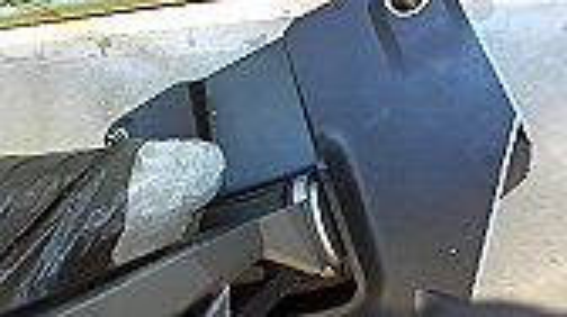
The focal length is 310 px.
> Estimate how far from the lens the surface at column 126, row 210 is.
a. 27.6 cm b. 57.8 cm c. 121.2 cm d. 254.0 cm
a.
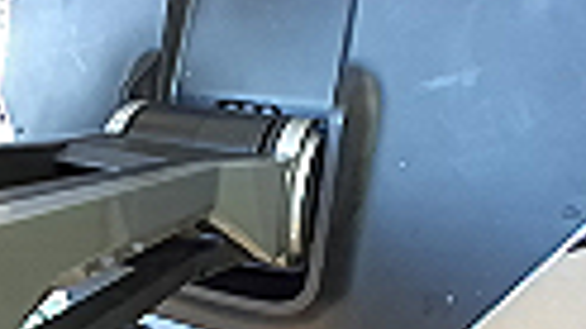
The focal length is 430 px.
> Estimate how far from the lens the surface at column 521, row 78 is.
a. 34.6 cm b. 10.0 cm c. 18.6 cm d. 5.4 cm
a.
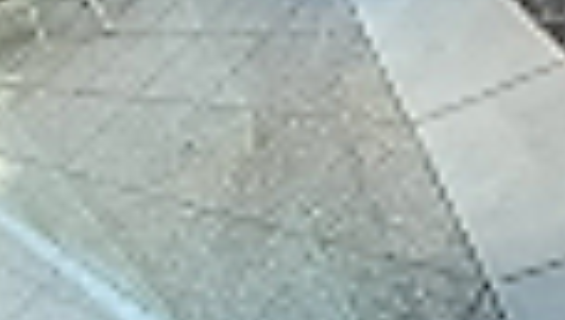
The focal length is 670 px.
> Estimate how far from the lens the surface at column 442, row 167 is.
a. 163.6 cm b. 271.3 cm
a.
